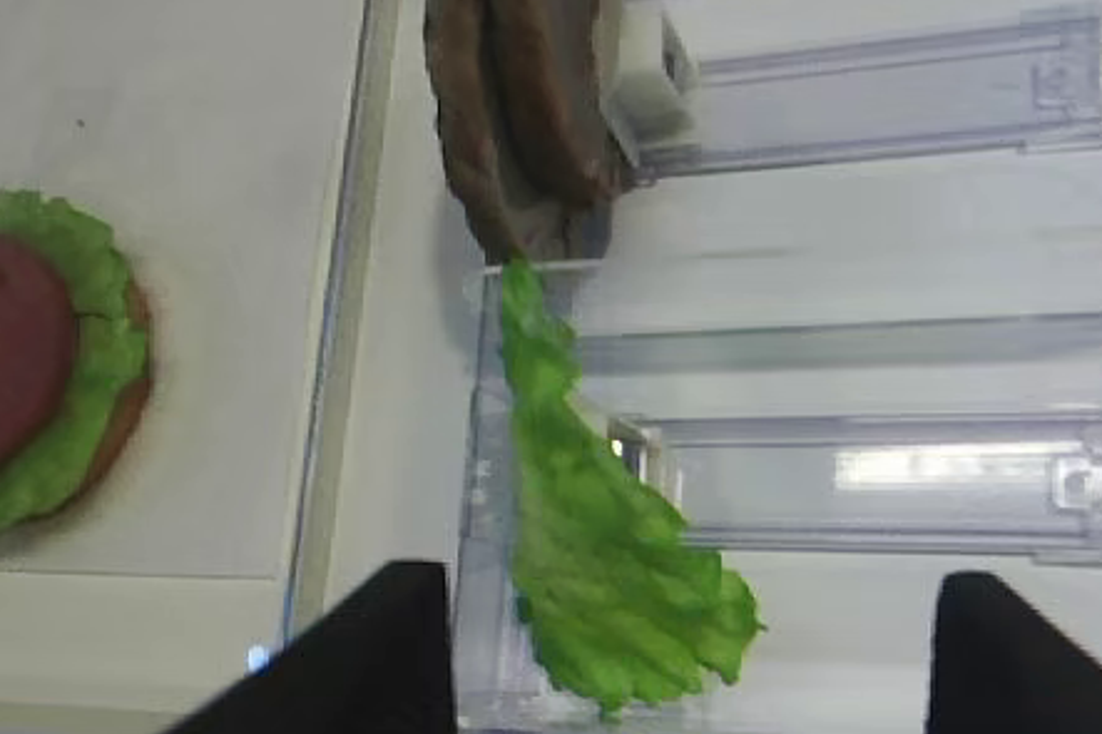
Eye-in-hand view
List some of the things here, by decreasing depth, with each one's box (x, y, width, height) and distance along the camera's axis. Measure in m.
1. brown bread slice: [62, 281, 92, 227]; 0.374 m
2. green lettuce leaf: [500, 261, 261, 456]; 0.283 m

